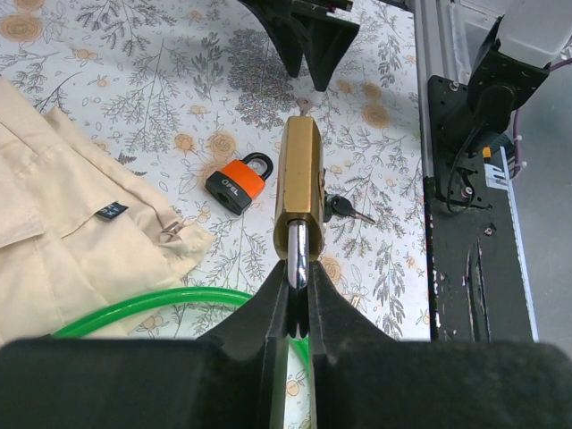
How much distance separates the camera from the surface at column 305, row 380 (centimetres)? 33.6
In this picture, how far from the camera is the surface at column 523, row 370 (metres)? 0.031
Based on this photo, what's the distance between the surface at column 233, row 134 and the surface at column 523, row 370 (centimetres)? 41.2
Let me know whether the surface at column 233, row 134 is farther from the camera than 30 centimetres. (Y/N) Y.
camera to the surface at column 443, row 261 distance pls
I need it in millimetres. 420
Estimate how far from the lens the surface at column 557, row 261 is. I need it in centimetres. 45.9
